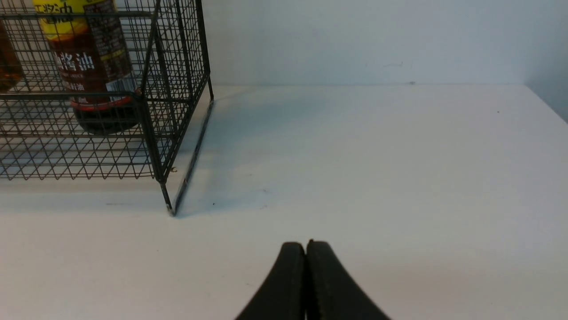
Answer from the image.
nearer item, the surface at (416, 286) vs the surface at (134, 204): The surface at (416, 286)
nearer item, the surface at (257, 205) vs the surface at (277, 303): The surface at (277, 303)
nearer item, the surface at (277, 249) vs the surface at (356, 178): The surface at (277, 249)
